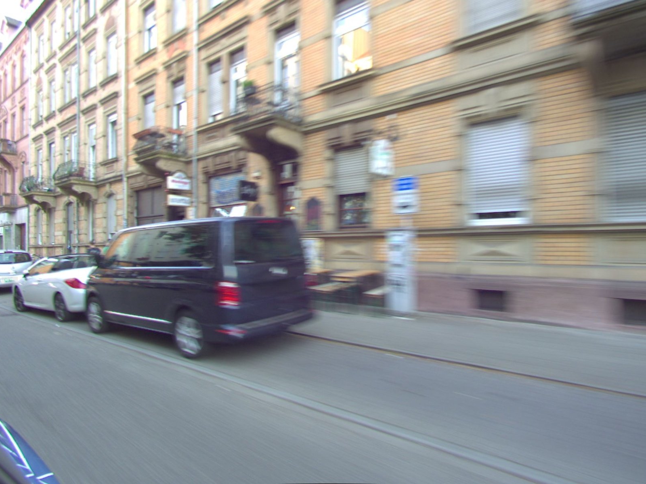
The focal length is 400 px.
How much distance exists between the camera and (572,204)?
6.69 m

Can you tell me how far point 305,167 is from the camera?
34.8ft

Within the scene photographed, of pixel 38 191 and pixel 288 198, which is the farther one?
pixel 38 191

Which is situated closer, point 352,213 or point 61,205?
point 352,213

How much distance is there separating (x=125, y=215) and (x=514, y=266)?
50.9 ft

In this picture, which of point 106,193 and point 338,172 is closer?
point 338,172

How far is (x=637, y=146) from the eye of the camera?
624 centimetres

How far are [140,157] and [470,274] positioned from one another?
11668 millimetres

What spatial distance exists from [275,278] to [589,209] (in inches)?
204

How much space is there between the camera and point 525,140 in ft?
24.1

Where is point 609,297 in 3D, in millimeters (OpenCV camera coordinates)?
(4440, 836, 6151)

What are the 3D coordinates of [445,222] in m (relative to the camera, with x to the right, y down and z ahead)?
(2.49, -0.39, 8.10)

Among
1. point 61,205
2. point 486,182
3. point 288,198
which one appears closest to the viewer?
point 486,182

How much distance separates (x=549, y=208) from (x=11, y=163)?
32.8 metres

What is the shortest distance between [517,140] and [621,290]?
3052 mm

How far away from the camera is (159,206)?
16033mm

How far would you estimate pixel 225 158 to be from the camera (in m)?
12.7

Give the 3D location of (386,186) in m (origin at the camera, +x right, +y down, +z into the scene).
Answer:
(1.39, -1.18, 8.80)

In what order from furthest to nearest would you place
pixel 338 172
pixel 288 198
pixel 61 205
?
pixel 61 205
pixel 288 198
pixel 338 172

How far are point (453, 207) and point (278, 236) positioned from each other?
397 centimetres

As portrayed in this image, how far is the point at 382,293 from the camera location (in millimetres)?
8356

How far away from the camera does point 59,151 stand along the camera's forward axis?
2270 cm

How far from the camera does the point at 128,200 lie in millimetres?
17188
